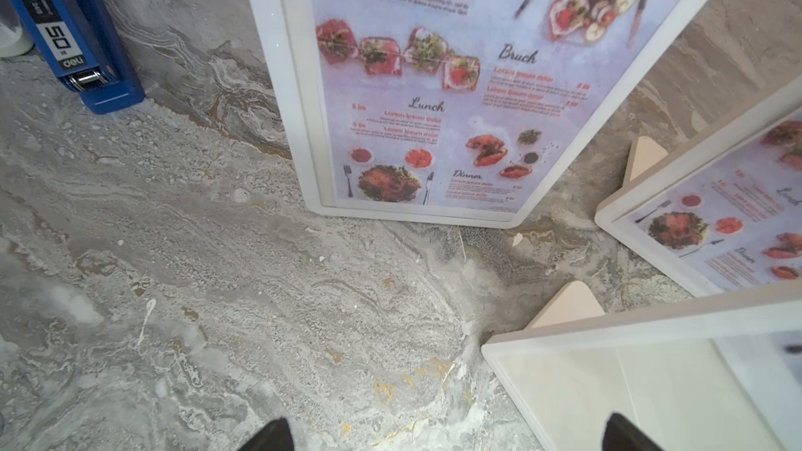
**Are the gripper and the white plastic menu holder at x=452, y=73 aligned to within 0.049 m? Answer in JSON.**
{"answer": false}

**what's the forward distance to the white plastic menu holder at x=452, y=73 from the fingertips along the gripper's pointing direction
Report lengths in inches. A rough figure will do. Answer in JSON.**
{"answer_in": 4}

